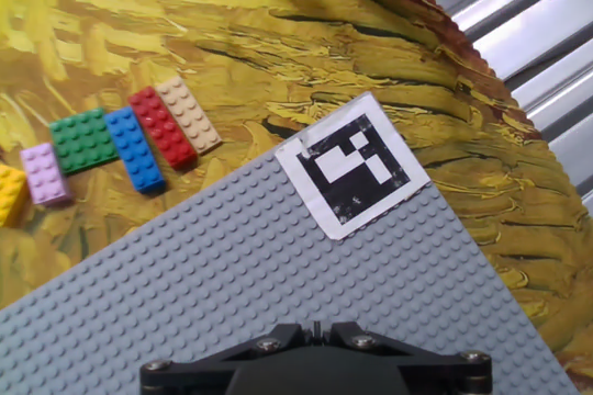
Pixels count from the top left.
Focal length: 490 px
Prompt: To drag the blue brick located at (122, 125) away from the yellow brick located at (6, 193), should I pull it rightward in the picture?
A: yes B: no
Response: A

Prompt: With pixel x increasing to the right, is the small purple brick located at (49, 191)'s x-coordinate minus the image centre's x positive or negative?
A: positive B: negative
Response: B

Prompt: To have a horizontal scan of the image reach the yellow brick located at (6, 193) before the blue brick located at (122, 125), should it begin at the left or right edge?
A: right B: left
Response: B

